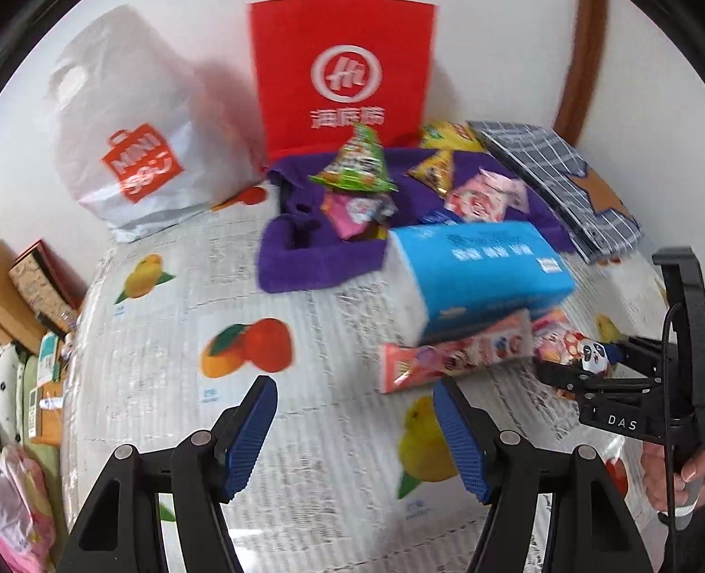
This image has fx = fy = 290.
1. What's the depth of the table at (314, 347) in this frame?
Looks like 8.8 inches.
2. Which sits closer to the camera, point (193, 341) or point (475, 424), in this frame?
Should be point (475, 424).
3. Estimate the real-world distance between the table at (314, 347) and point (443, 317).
Approximately 4.1 inches.
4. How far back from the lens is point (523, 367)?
8.1 inches or so.
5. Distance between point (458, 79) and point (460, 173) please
Straight line: 8.7 inches.
